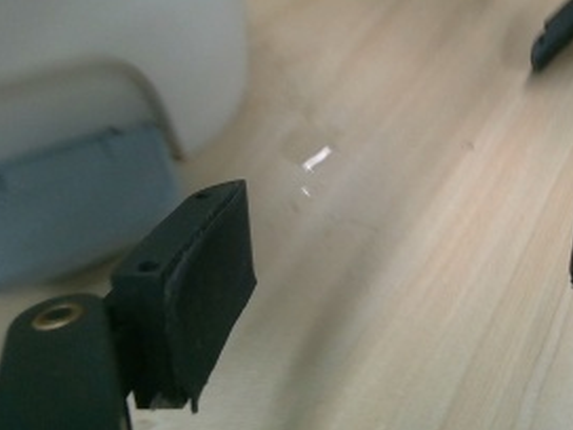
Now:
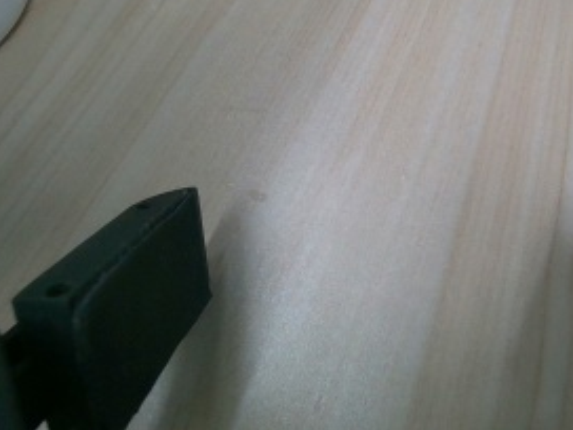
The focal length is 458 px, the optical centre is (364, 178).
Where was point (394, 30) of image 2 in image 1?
[469, 191]
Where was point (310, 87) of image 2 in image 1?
[409, 220]
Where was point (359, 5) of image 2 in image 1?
[449, 165]
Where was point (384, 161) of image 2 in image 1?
[445, 284]
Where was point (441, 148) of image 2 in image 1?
[481, 285]
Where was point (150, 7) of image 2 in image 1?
[314, 130]
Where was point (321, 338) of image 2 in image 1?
[390, 388]
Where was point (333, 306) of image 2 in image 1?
[400, 370]
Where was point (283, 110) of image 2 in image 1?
[389, 232]
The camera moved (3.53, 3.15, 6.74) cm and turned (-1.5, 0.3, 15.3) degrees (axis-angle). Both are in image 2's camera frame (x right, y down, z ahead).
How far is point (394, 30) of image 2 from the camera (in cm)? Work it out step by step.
Same point in image 1: (469, 191)
Lens distortion: small
Without the rotation = (469, 191) rotated by (1.5, -0.3, -15.3) degrees = (465, 151)
Shift in y = 151 - 30 = 121 px
Pixels from centre = 151 - 178 = -27 px
Depth = (focal length * move down - pixels from centre * move ahead) / shift = (458 * 3.15 - (-27) * 6.74) / 121 = (1442.7 - (-181.98)) / 121 = 1624.68 / 121 = 13.4 cm
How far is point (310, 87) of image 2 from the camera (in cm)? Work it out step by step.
Same point in image 1: (409, 220)
Lens distortion: small
Without the rotation = (409, 220) rotated by (1.5, -0.3, -15.3) degrees = (414, 195)
Shift in y = 195 - 87 = 108 px
Pixels from centre = 195 - 178 = 17 px
Depth = (focal length * move down - pixels from centre * move ahead) / shift = (458 * 3.15 - 17 * 6.74) / 108 = (1442.7 - 114.58) / 108 = 1328.12 / 108 = 12.3 cm
